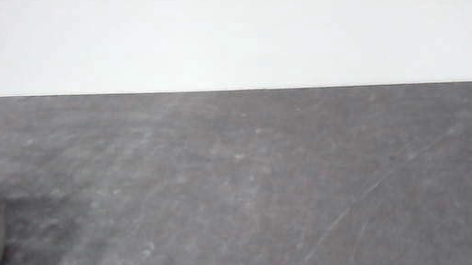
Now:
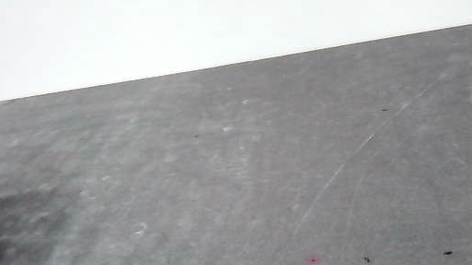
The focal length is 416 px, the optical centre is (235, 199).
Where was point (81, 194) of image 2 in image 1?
[92, 205]
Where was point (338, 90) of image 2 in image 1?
[349, 131]
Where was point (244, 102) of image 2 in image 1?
[257, 131]
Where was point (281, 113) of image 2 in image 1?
[292, 147]
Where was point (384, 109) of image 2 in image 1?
[392, 157]
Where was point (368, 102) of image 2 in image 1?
[377, 149]
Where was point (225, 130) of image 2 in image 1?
[237, 158]
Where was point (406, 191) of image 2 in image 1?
[406, 244]
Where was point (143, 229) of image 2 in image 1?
[151, 249]
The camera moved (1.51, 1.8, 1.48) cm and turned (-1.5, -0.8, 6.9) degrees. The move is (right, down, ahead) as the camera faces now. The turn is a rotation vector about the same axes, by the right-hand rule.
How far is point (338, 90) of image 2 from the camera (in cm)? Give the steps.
In image 1: (349, 131)
Lens distortion: small
With the camera's turn undone = (349, 131) rotated by (1.5, 0.8, -6.9) degrees = (346, 106)
Disparity in y = 106 - 90 = 16 px
Pixels from centre = 106 - 199 = -93 px
Depth = (focal length * move down - pixels from centre * move ahead) / disparity = (416 * 1.8 - (-93) * 1.48) / 16 = (748.8 - (-137.64)) / 16 = 886.44 / 16 = 55.4 cm
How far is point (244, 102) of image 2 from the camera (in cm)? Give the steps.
In image 1: (257, 131)
Lens distortion: small
With the camera's turn undone = (257, 131) rotated by (1.5, 0.8, -6.9) degrees = (254, 117)
Disparity in y = 117 - 102 = 15 px
Pixels from centre = 117 - 199 = -82 px
Depth = (focal length * move down - pixels from centre * move ahead) / disparity = (416 * 1.8 - (-82) * 1.48) / 15 = (748.8 - (-121.36)) / 15 = 870.16 / 15 = 58.0 cm
